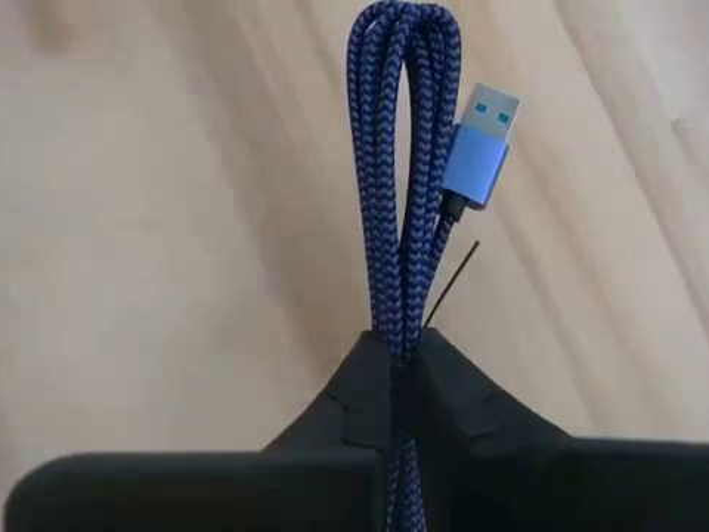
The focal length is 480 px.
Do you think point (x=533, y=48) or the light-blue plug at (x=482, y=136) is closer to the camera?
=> the light-blue plug at (x=482, y=136)
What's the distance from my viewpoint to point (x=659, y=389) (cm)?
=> about 17.7 centimeters
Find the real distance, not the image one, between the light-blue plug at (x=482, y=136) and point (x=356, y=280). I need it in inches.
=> about 2.9 inches
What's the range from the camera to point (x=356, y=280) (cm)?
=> about 16.8 centimeters
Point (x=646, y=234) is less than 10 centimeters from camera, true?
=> no
